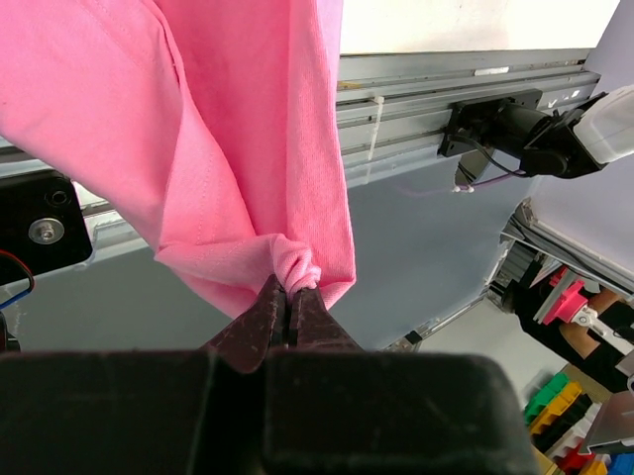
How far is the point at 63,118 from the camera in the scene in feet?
0.60

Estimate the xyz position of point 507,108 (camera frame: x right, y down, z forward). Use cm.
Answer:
(25.6, -17.2, 49.8)

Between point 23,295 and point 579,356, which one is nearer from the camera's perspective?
point 23,295

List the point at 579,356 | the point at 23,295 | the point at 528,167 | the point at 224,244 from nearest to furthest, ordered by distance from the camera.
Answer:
the point at 224,244 → the point at 23,295 → the point at 528,167 → the point at 579,356

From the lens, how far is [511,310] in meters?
1.69

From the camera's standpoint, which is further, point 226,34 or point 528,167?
point 528,167

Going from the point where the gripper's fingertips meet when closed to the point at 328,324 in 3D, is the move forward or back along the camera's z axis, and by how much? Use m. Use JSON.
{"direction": "back", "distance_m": 0.054}

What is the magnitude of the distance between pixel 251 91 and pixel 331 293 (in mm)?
101

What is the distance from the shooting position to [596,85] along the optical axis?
66.1cm

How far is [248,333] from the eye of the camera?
8.9cm

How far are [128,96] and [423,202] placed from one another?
17.15 inches

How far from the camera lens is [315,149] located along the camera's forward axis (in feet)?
0.47

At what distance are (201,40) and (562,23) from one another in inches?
20.70

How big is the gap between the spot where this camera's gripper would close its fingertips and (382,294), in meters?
0.51

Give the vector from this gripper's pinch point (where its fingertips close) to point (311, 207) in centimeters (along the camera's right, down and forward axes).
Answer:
(0.6, -2.9, -0.6)

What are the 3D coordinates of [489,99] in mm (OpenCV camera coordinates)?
(230, -181, 491)

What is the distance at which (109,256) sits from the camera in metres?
0.30

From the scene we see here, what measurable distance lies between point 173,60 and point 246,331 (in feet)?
0.51

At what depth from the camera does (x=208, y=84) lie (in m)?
0.19

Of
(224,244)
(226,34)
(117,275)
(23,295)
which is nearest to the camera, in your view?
(224,244)

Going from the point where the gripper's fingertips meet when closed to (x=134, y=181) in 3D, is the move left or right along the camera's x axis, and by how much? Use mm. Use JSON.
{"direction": "left", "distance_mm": 78}

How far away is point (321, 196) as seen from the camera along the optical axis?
0.471ft

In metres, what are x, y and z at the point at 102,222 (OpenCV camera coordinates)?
(-0.149, -0.014, 0.278)

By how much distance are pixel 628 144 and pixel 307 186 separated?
39.0 centimetres

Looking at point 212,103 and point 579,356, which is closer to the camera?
point 212,103

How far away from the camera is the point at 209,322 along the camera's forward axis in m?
0.41

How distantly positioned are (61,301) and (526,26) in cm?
56.1
